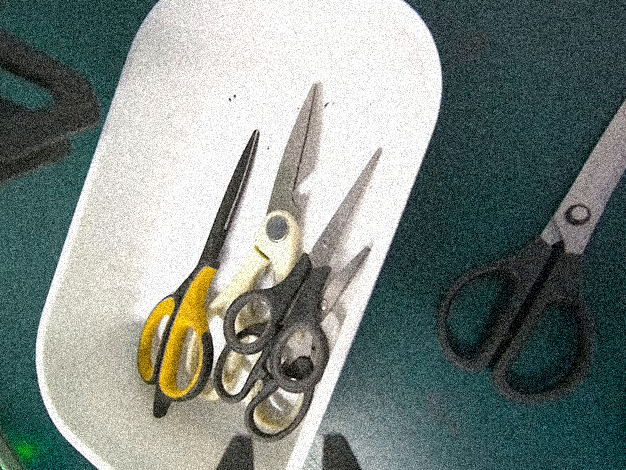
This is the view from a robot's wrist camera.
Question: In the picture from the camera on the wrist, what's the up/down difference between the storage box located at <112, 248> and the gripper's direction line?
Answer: Looks like 1.0 cm up.

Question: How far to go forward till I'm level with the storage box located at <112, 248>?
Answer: Roughly 12.7 cm ahead of the tips.

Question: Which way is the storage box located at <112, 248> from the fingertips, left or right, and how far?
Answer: Just about 9.9 cm to the left.

